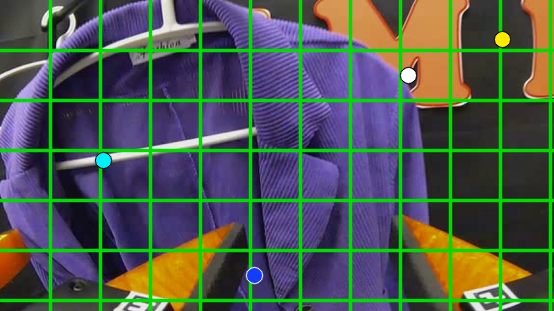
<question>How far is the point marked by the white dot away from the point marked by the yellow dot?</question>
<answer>Roughly 27.5 cm.</answer>
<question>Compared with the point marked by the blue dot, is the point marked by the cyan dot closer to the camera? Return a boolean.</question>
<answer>True</answer>
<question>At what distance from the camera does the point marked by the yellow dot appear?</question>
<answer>Roughly 55.8 cm.</answer>
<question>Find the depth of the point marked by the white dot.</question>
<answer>Roughly 66.2 cm.</answer>
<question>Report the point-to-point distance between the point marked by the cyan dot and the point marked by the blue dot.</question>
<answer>Roughly 18.6 cm.</answer>
